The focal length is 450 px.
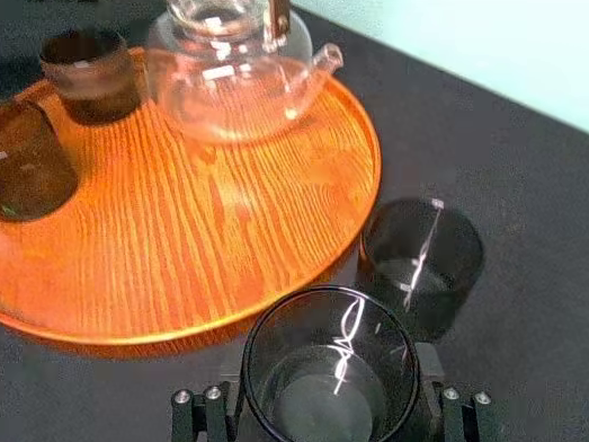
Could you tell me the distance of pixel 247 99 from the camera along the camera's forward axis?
0.34 m

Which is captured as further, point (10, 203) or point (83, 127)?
point (83, 127)

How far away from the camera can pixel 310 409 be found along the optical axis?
0.614ft

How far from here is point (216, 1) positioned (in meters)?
0.34

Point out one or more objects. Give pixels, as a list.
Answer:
- smoky clear glass (332, 369)

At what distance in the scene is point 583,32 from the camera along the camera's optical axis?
13.70 inches

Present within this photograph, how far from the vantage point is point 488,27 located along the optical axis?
1.325 feet

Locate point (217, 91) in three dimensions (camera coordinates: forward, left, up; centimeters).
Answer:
(33.5, 5.7, 9.7)

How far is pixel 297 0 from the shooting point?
56.9 centimetres

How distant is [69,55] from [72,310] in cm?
24.8

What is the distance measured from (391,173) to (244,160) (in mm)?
118

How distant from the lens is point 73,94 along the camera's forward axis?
0.37 metres

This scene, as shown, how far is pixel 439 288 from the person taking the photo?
0.28 meters

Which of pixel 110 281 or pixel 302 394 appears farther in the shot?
pixel 110 281

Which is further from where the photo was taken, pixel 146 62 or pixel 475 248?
pixel 146 62

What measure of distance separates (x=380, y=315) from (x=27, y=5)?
2.091 ft

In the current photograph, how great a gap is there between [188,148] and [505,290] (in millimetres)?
265

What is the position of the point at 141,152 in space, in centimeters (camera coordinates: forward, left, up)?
(37.4, 12.7, 5.7)
